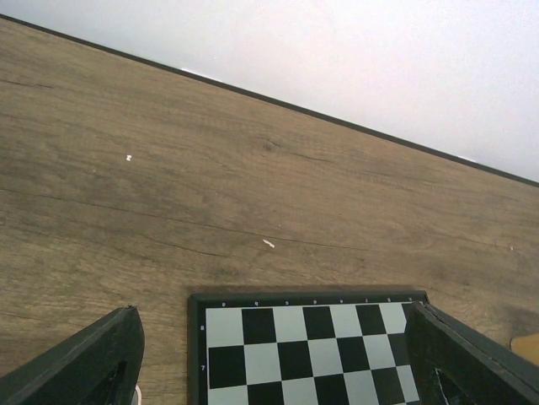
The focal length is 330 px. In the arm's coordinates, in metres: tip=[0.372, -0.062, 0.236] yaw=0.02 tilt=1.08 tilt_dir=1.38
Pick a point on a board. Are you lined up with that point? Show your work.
Board: at (317, 348)
Spot straight below the gripper: (176, 395)
Gap right in the image ≈ 0.123 m
Gap up in the image ≈ 0.041 m
Image right, in the arm's axes = (cos(yaw), sin(yaw)) = (cos(0.02), sin(0.02)) = (1.000, 0.020)
Image up, in the arm's axes = (-sin(yaw), cos(yaw)) = (-0.020, 1.000)
Move = gap right × image right + gap up × image up = 0.123 × (1.000, 0.020) + 0.041 × (-0.020, 1.000) = (0.122, 0.043) m
New position = tip + move = (0.372, -0.062) + (0.122, 0.043) = (0.494, -0.019) m
Distance to move = √(0.122² + 0.043²) = 0.129 m
Lined up (within 0.02 m)? 0.129 ≥ 0.02, so no
